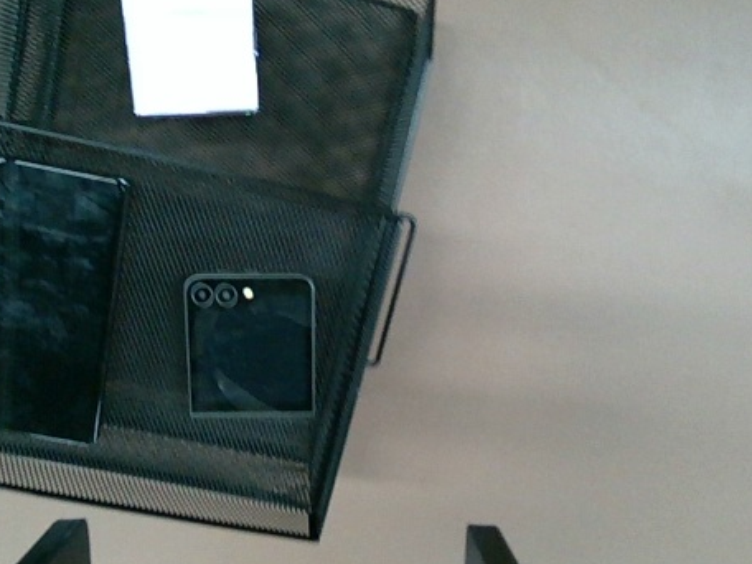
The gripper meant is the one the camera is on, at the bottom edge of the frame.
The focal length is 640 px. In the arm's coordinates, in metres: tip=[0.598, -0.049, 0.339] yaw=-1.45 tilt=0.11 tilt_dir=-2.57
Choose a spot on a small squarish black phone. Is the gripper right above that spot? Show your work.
Small squarish black phone: pixel (249, 343)
Spot straight below the gripper: (285, 341)
Gap right in the picture ≈ -0.019 m
Gap up in the picture ≈ -0.002 m
Picture right, in the arm's axes = (cos(yaw), sin(yaw)) = (cos(-1.45), sin(-1.45)) = (0.121, -0.993)
Picture up, in the arm's axes = (-sin(yaw), cos(yaw)) = (0.993, 0.121)
Move = gap right × picture right + gap up × picture up = -0.019 × (0.121, -0.993) + (-0.002) × (0.993, 0.121) = (-0.004, 0.019) m
New position = tip + move = (0.598, -0.049) + (-0.004, 0.019) = (0.594, -0.030) m
Length of the move = √((-0.004)² + 0.019²) = 0.019 m
Lined up (within 0.02 m)? 0.019 < 0.02, so yes
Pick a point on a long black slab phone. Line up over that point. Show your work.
Long black slab phone: pixel (45, 302)
Spot straight below the gripper: (285, 341)
Gap right in the picture ≈ -0.132 m
Gap up in the picture ≈ 0.022 m
Picture right, in the arm's axes = (cos(yaw), sin(yaw)) = (cos(-1.45), sin(-1.45)) = (0.121, -0.993)
Picture up, in the arm's axes = (-sin(yaw), cos(yaw)) = (0.993, 0.121)
Move = gap right × picture right + gap up × picture up = -0.132 × (0.121, -0.993) + 0.022 × (0.993, 0.121) = (0.006, 0.134) m
New position = tip + move = (0.598, -0.049) + (0.006, 0.134) = (0.604, 0.085) m
Length of the move = √(0.006² + 0.134²) = 0.134 m
Lined up already (within 0.02 m)? 0.134 ≥ 0.02, so no
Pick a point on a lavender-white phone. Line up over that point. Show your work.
Lavender-white phone: pixel (190, 35)
Spot straight below the gripper: (285, 341)
Gap right in the picture ≈ -0.058 m
Gap up in the picture ≈ 0.178 m
Picture right, in the arm's axes = (cos(yaw), sin(yaw)) = (cos(-1.45), sin(-1.45)) = (0.121, -0.993)
Picture up, in the arm's axes = (-sin(yaw), cos(yaw)) = (0.993, 0.121)
Move = gap right × picture right + gap up × picture up = -0.058 × (0.121, -0.993) + 0.178 × (0.993, 0.121) = (0.170, 0.079) m
New position = tip + move = (0.598, -0.049) + (0.170, 0.079) = (0.768, 0.030) m
Length of the move = √(0.170² + 0.079²) = 0.187 m
Lined up already (within 0.02 m)? 0.187 ≥ 0.02, so no
